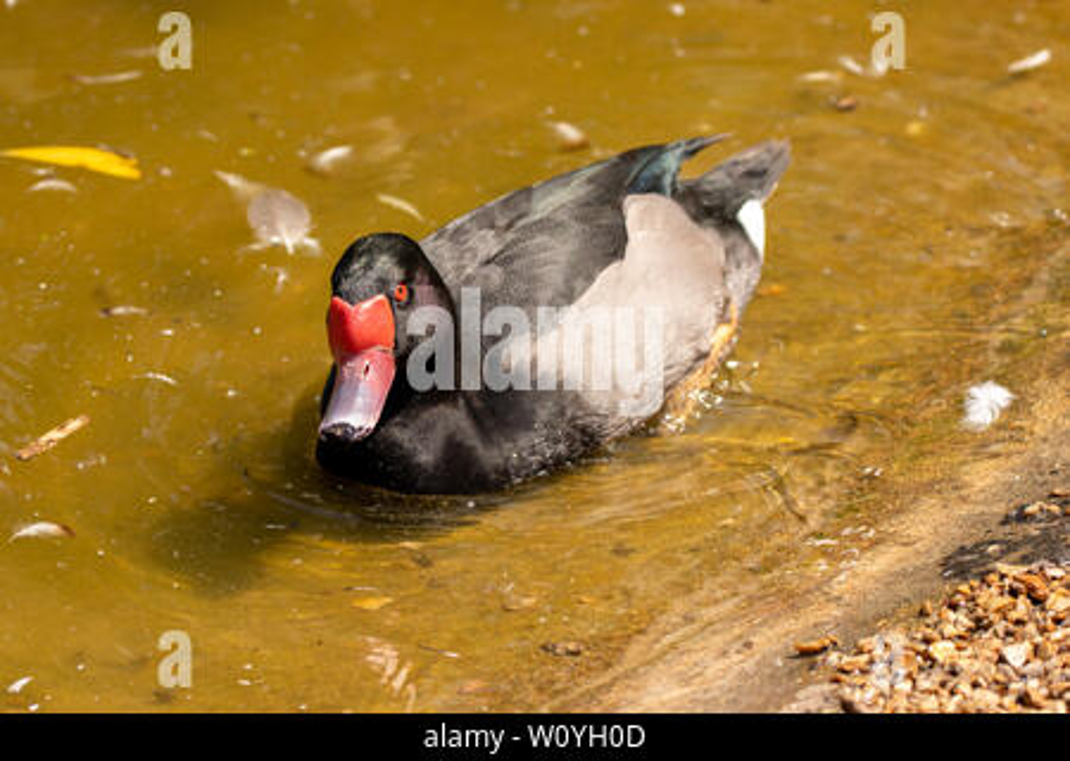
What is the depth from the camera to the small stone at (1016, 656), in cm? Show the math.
Edges: (1000, 654), (1031, 654)
True size across the line of sight ≈ 7.8 cm
Size in pixels = 1031 - 1000 = 31 px
Focal length ≈ 1370 px
Depth = focal length · true size / size in pixels = 1370 · 7.8 / 31 = 344.7 cm
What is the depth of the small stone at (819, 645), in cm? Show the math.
Edges: (794, 652), (838, 641)
True size across the line of sight ≈ 12.3 cm
Size in pixels = √((838 - 794)² + (652 - 641)²) = 45 px
Depth = focal length · true size / size in pixels = 1370 · 12.3 / 45 = 374.5 cm
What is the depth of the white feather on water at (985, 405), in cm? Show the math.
Edges: (963, 401), (1013, 401)
True size across the line of sight ≈ 18.5 cm
Size in pixels = 1013 - 963 = 50 px
Depth = focal length · true size / size in pixels = 1370 · 18.5 / 50 = 506.9 cm
